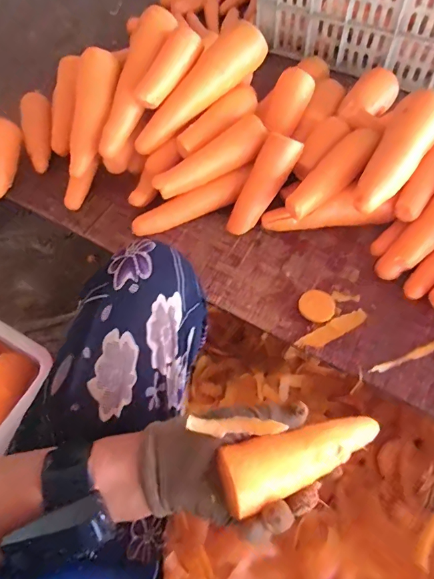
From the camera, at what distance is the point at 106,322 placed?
37.7 centimetres

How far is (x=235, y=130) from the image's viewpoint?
1.707 feet

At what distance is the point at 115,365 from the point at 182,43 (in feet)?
1.355

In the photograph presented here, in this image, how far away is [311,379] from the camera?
0.557 meters

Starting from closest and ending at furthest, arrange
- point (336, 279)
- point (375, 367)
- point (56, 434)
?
point (56, 434) → point (375, 367) → point (336, 279)

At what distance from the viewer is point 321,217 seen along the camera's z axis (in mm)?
529

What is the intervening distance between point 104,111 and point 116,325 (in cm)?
32.3

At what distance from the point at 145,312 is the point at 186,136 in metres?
0.271

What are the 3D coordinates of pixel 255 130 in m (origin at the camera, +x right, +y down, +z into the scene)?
(0.048, -0.200, 0.520)

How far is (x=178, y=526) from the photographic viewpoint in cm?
44.0

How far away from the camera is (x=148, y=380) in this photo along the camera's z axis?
1.247 feet

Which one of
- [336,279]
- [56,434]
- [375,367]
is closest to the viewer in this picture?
[56,434]

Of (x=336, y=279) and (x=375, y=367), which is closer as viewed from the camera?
(x=375, y=367)

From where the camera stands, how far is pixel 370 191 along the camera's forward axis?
45.8 centimetres

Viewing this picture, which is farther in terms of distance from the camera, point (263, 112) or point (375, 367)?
point (263, 112)

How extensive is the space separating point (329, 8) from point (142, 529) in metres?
0.759

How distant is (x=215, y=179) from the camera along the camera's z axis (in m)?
0.540

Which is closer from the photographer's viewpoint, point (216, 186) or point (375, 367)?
point (375, 367)

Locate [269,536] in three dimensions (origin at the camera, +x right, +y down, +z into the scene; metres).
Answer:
(0.055, 0.259, 0.432)

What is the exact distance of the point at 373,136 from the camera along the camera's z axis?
1.635 ft

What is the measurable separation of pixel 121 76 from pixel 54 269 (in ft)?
1.762

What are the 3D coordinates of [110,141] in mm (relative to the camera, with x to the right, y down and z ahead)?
(-139, -193, 540)
